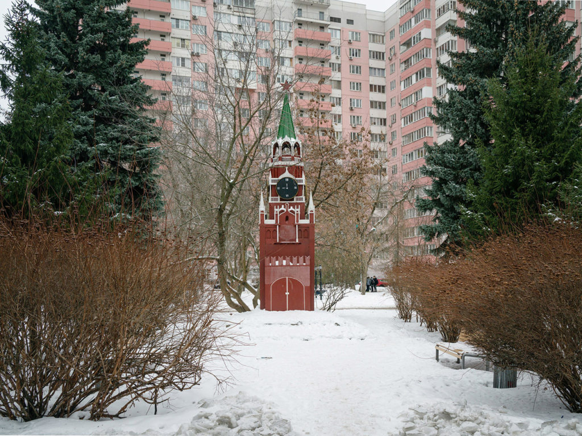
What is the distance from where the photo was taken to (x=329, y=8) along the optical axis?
63031 millimetres

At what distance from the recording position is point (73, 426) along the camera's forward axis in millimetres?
6141

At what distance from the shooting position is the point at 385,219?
47.4 meters

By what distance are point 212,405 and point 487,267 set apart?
4719 mm

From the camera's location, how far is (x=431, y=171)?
2412cm

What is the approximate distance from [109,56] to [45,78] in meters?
4.10

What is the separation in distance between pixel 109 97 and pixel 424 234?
15043 mm

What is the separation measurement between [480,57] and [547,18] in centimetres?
341

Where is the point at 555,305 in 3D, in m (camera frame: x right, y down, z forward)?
(3.31, 1.10, 6.77)

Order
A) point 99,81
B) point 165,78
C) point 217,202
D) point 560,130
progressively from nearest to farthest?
point 560,130 → point 99,81 → point 217,202 → point 165,78

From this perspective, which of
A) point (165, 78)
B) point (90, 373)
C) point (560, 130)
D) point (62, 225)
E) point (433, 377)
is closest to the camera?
point (90, 373)

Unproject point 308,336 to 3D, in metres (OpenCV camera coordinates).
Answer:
(0.52, 3.45, 15.70)

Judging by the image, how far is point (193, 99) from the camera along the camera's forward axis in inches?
950

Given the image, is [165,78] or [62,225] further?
[165,78]

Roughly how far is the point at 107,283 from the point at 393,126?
5720 centimetres

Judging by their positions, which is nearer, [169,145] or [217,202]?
[169,145]

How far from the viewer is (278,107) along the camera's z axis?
26.3m

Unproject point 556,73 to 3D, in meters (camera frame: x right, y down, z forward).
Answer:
(9.86, -5.38, 20.12)

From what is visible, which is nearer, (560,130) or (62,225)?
(62,225)

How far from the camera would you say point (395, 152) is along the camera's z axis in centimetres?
6041

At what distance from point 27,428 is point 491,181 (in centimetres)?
1736

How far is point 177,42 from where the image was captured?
54.0m

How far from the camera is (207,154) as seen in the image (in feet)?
58.3
